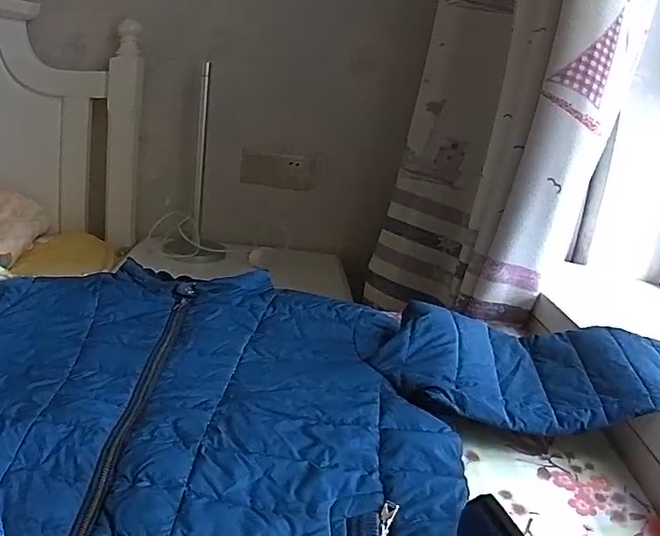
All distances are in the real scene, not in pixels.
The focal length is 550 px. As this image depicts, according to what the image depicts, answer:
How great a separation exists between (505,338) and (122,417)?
43.6cm

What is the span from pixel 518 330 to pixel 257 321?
0.389 metres

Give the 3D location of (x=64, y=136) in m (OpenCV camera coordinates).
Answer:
(-0.661, -0.359, 1.259)

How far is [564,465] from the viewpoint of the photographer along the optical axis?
468mm

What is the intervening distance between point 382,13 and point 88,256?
0.939 m

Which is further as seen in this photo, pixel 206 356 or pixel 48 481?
pixel 206 356

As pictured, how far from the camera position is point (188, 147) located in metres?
1.336

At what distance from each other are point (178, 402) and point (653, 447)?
17.88 inches

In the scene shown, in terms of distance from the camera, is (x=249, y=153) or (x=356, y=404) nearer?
(x=356, y=404)

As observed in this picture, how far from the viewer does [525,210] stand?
684mm

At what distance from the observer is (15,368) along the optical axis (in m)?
0.439

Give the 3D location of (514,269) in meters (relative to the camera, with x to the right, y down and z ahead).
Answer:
(0.251, -0.004, 0.715)

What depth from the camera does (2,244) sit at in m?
1.060

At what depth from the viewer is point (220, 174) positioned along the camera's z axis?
4.492 ft

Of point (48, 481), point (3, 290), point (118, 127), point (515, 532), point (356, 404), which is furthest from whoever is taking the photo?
point (118, 127)

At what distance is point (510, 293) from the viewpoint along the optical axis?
733 mm

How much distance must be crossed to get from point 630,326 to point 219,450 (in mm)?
602

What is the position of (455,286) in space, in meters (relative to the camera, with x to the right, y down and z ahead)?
(0.222, 0.027, 0.951)

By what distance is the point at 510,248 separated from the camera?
0.703 m

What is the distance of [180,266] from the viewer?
1.207 metres

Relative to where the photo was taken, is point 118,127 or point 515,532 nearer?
point 515,532

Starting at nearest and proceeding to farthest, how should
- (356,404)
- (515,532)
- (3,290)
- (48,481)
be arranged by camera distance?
(515,532) < (48,481) < (356,404) < (3,290)

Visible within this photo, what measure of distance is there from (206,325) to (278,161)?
86.5 cm
